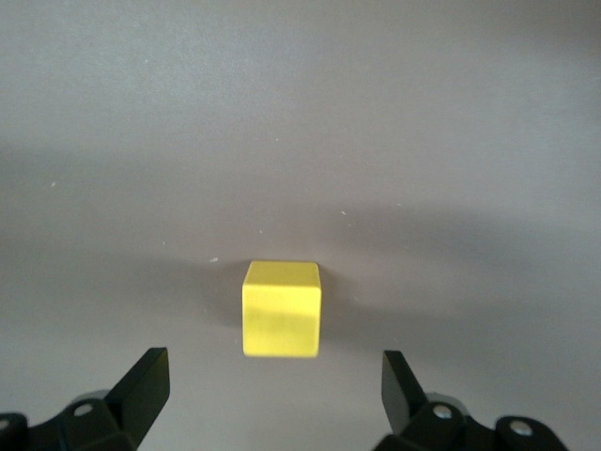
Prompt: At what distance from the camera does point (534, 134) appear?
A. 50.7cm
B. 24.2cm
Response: B

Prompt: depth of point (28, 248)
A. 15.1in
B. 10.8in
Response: B

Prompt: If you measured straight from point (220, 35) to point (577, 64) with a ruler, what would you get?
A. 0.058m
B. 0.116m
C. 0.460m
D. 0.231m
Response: D

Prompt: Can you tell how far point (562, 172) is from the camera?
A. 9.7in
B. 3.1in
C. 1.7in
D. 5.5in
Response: A

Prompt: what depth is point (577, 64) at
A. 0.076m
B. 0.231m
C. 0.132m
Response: B

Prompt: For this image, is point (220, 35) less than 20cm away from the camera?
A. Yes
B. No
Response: B

